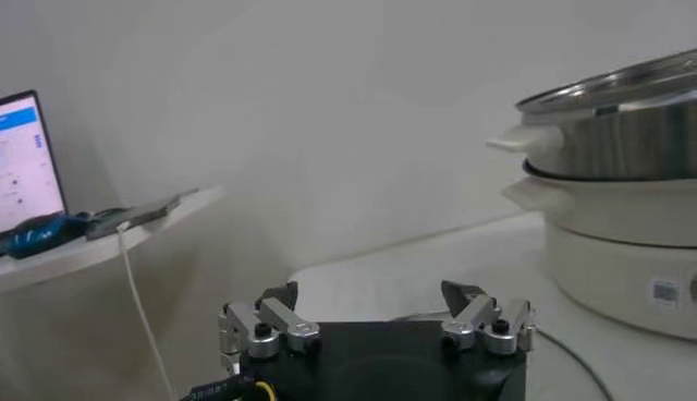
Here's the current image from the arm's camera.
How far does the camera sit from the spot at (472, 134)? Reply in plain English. Depth: 0.646m.
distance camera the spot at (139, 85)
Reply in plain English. 0.681m.
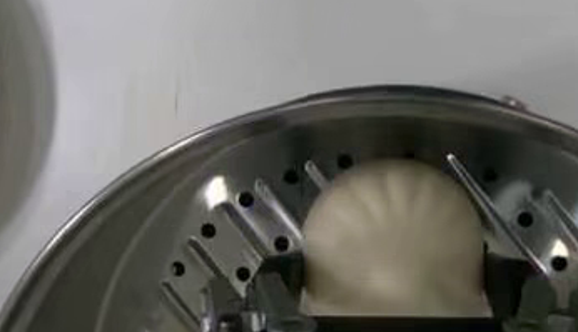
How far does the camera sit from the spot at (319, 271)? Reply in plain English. Depth: 0.237m.
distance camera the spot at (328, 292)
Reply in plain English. 0.234m.
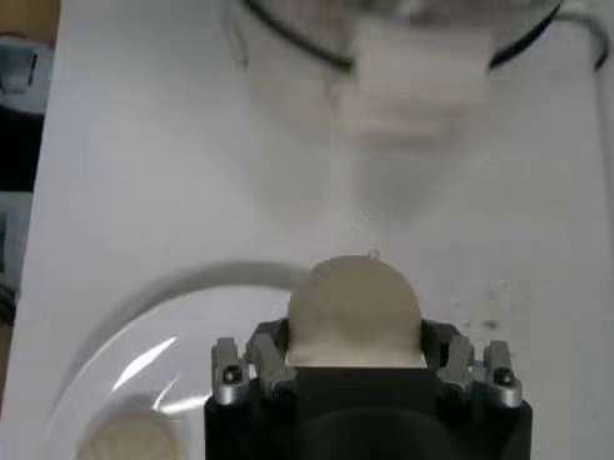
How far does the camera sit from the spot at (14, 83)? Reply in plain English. Depth: 0.994m.
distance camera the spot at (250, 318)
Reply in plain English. 0.374m.
